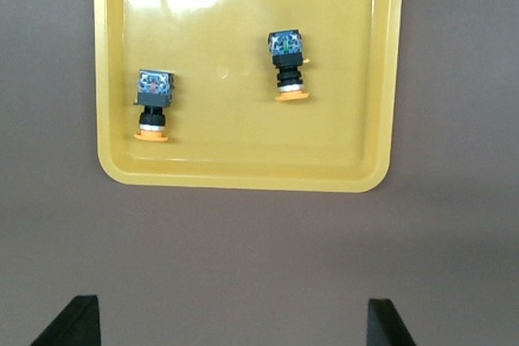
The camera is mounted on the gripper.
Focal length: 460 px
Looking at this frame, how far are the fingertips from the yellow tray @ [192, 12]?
42.5 centimetres.
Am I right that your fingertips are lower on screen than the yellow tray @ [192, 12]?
Yes.
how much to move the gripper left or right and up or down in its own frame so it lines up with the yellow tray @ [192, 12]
Left: 7.3 centimetres; up: 16.5 centimetres.
